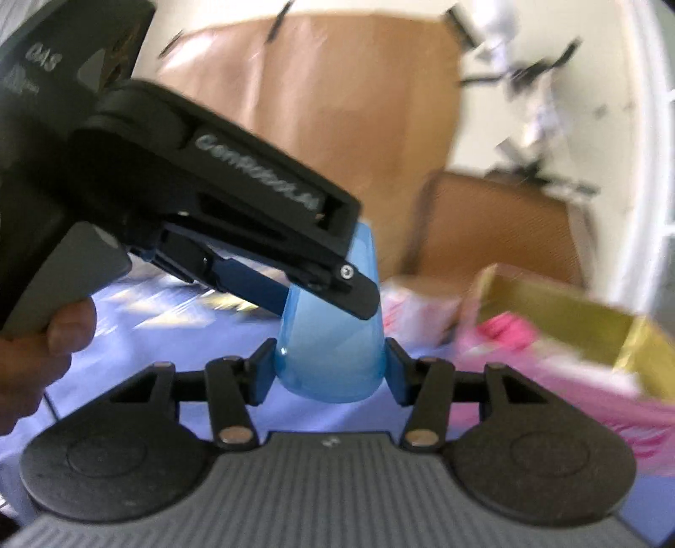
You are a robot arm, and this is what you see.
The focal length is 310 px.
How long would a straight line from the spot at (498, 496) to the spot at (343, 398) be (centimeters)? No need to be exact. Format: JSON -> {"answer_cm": 8}
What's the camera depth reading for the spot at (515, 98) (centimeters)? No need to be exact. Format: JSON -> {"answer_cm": 44}
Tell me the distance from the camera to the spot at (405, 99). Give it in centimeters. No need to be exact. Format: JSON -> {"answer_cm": 50}
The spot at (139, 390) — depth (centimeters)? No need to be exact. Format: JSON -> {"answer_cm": 7}
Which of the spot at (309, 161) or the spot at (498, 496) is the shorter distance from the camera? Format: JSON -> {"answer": "spot at (498, 496)"}
